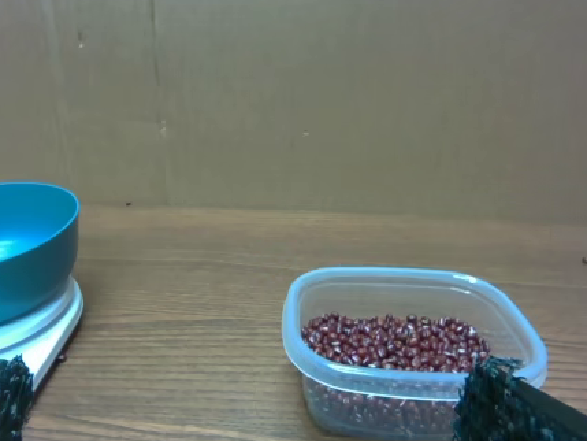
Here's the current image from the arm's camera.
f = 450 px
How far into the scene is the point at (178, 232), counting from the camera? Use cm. around 55.9 cm
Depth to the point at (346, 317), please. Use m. around 0.355 m
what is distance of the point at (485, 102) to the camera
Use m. around 0.567 m
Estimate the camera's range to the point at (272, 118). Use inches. around 22.7 in
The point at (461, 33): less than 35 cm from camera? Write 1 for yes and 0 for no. 0
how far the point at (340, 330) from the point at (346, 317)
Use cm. around 2.3 cm
